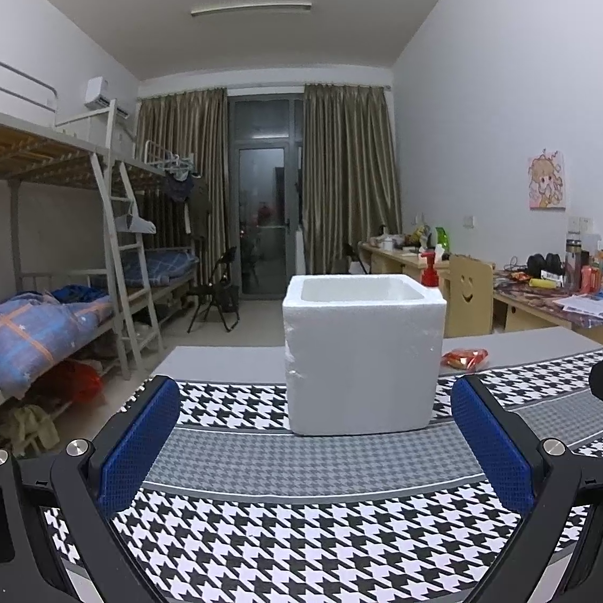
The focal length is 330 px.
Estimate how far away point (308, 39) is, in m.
2.975
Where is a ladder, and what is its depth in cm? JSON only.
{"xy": [130, 224], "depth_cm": 187.5}
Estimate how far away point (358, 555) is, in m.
0.184
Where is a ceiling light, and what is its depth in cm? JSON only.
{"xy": [280, 7], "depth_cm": 227.7}
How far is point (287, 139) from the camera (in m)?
3.860
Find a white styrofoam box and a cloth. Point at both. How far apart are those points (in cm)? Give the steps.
White styrofoam box: pixel (364, 339), depth ≈ 32.7 cm
Cloth: pixel (352, 193), depth ≈ 383.6 cm
Gap across the image ≈ 119.2 cm
Depth gap = 383.6 − 32.7 = 350.9 cm
Total distance = √(gap across the image² + depth gap²) = √(119.2² + 350.9²) = 370.6 cm
